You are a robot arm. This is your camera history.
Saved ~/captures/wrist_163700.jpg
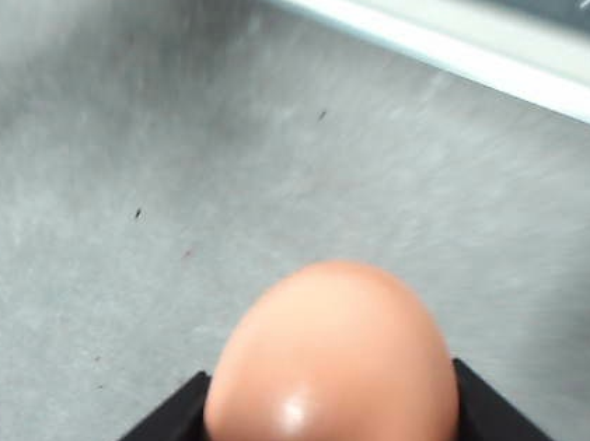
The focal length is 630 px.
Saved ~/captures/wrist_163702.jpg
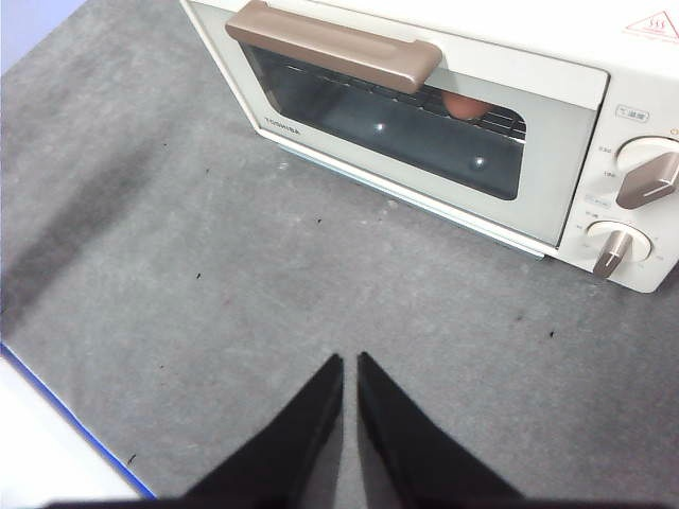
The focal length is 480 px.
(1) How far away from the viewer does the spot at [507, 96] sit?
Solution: Estimated at 24.8 cm.
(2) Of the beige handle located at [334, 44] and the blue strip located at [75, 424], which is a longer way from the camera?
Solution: It would be the blue strip.
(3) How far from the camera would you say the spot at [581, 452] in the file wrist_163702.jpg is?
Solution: Around 31.2 cm.
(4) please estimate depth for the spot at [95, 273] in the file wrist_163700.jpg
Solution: Its depth is about 37.5 cm.
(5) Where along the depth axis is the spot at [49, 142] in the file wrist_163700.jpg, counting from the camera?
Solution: Maybe 41.7 cm.
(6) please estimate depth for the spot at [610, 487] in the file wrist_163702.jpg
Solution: Its depth is about 29.9 cm.
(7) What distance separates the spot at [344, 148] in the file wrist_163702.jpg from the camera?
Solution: Its depth is about 41.9 cm.
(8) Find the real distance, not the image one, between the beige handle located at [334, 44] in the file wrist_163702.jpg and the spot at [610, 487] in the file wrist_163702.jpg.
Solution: About 31.5 cm, straight-line.
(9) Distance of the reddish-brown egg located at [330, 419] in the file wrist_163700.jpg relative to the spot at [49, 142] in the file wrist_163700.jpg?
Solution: It's about 37.5 cm.
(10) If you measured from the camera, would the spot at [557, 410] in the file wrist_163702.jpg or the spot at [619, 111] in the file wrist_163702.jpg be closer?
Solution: The spot at [619, 111] in the file wrist_163702.jpg, it seems.
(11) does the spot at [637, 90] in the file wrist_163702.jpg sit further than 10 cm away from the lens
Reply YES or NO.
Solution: YES
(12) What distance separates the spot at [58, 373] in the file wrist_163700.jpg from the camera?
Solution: Approximately 36.0 cm.
